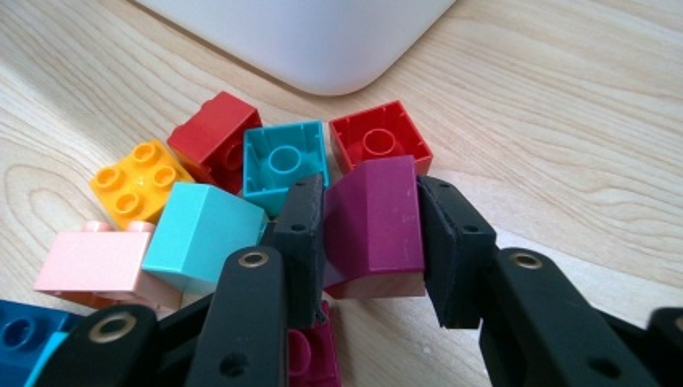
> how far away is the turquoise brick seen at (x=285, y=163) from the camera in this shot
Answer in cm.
14.2 cm.
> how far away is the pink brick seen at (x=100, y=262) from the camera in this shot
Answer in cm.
10.8 cm.
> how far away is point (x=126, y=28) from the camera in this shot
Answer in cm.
21.6 cm.
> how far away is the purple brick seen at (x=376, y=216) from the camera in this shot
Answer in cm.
8.4 cm.
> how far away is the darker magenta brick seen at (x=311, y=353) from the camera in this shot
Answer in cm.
11.4 cm.
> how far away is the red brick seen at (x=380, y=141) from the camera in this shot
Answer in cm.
14.5 cm.
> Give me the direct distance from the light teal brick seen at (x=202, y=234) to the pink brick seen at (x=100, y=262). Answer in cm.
3.1 cm.
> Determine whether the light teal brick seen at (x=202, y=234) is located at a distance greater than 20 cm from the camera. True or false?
False.
